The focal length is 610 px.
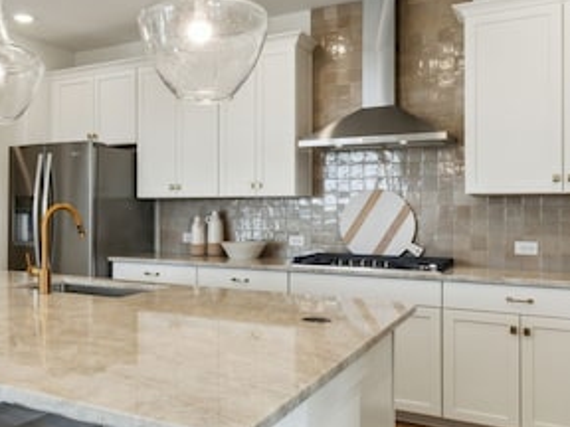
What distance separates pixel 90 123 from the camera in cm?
466

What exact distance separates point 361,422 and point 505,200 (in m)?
2.31

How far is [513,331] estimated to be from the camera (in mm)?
3237

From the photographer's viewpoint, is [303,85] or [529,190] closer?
[529,190]

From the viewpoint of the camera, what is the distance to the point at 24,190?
4.42 metres

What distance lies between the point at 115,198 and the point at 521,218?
270 centimetres

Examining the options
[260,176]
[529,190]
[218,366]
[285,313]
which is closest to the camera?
[218,366]

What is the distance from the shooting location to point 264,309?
83.9 inches

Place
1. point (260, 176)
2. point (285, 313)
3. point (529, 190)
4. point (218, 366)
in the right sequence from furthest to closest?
point (260, 176) → point (529, 190) → point (285, 313) → point (218, 366)

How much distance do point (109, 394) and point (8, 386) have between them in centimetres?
21

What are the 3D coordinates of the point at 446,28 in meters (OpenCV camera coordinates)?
(0.98, -1.15, 3.92)

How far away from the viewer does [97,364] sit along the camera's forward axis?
1347mm

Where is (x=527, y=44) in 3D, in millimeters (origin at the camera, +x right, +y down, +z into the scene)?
(1277, -912, 3453)

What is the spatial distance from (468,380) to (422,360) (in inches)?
9.5

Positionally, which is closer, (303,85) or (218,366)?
(218,366)

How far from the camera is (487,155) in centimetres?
356

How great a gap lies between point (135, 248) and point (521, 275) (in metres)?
2.68

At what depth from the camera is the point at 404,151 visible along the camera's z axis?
4.06 metres

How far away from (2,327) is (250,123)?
2.70 metres

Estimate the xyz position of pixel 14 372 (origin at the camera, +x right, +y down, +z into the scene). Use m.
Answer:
(-0.59, 0.34, 1.25)

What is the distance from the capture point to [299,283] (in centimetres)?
367

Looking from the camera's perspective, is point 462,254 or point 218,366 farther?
point 462,254

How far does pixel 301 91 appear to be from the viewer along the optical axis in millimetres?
4133
